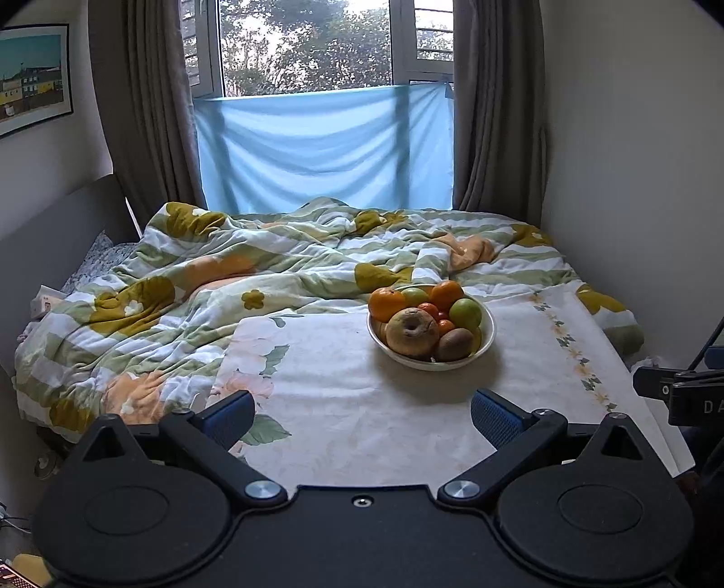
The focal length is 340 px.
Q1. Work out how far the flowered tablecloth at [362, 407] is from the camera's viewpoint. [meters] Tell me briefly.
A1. I'd estimate 0.420 m.

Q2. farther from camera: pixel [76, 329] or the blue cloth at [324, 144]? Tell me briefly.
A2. That's the blue cloth at [324, 144].

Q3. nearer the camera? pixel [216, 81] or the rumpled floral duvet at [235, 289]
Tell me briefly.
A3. The rumpled floral duvet at [235, 289] is closer to the camera.

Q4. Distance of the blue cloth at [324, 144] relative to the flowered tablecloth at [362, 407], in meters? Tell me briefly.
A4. Close to 1.449 m.

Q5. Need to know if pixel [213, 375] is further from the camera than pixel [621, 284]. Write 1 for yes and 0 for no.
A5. 0

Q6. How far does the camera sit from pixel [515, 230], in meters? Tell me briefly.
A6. Around 1.217 m.

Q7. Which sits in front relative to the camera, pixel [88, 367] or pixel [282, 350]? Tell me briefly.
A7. Pixel [282, 350] is nearer the lens.

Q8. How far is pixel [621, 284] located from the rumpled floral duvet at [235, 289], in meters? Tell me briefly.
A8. Close to 1.259 m.

